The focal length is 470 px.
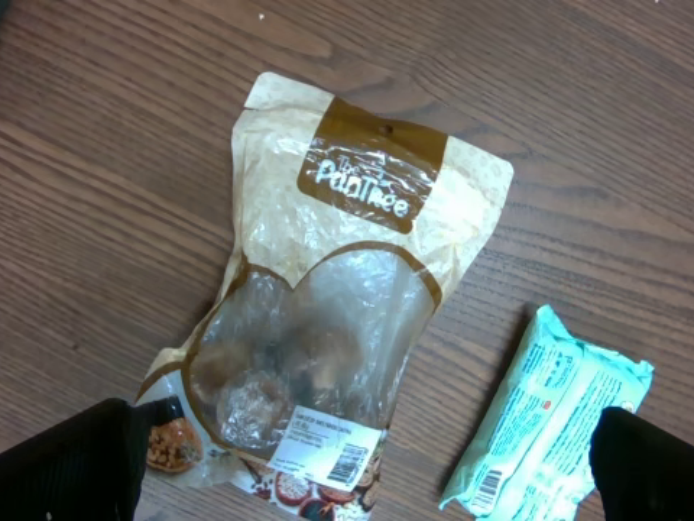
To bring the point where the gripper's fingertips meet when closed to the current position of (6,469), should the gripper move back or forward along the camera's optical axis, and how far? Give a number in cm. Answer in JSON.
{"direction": "back", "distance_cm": 2.9}

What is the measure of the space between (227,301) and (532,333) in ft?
0.54

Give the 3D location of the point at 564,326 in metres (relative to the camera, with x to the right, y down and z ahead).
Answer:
(0.132, 0.040, 0.279)

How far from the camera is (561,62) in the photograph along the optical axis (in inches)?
10.89

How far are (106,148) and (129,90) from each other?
3.5 centimetres

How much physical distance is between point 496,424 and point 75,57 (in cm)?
31.1

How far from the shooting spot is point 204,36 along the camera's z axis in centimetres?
26.8

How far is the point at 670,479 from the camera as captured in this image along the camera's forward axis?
2.77 inches

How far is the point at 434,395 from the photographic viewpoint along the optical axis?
275 mm

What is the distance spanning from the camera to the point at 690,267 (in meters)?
0.28

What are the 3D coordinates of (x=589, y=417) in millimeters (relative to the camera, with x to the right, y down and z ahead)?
(134, 87, 253)

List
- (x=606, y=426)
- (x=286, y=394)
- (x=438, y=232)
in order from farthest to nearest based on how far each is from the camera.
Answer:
1. (x=438, y=232)
2. (x=286, y=394)
3. (x=606, y=426)

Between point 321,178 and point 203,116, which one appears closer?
point 321,178

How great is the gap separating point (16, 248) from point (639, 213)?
0.36 meters

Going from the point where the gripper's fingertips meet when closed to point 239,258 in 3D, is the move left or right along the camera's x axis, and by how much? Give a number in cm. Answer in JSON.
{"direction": "left", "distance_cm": 5.6}

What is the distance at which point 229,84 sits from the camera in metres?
0.27

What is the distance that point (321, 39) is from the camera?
0.27m

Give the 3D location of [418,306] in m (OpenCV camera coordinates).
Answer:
(0.039, 0.025, 0.257)

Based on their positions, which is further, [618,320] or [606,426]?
[618,320]

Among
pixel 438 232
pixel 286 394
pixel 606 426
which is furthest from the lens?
pixel 438 232

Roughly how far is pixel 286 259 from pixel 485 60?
0.547 ft

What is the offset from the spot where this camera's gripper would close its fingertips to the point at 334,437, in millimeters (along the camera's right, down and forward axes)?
(-9, 55, 141)

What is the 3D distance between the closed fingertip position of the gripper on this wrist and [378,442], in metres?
0.16

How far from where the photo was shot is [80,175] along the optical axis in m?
0.27

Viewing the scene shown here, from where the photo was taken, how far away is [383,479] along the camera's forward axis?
0.28 metres

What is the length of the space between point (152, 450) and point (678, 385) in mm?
307
